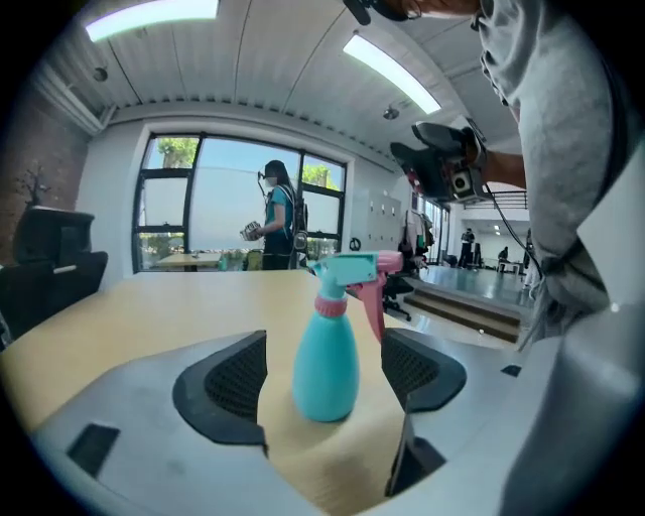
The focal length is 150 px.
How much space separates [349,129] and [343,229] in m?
1.69

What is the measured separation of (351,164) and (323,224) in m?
1.23

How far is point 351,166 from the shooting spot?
2518mm

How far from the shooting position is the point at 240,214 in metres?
1.96

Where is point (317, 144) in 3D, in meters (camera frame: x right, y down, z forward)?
(-0.090, -1.737, 2.053)

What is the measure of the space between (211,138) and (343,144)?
2026mm

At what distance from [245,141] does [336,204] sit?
182.3cm

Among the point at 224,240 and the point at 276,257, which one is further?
the point at 224,240

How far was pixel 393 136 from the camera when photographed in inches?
78.11

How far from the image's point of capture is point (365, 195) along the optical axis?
232.2 centimetres

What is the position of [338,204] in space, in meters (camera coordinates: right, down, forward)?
(0.269, -0.981, 2.760)

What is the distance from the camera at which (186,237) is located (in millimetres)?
1575

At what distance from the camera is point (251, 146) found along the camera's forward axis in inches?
72.86

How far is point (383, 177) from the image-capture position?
291.3cm

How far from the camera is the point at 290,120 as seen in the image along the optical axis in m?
1.70

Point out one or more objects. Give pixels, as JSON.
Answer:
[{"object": "pink trigger", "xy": [371, 302]}, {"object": "pink collar", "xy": [333, 304]}]

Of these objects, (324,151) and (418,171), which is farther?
(324,151)

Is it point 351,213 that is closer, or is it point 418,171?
point 418,171
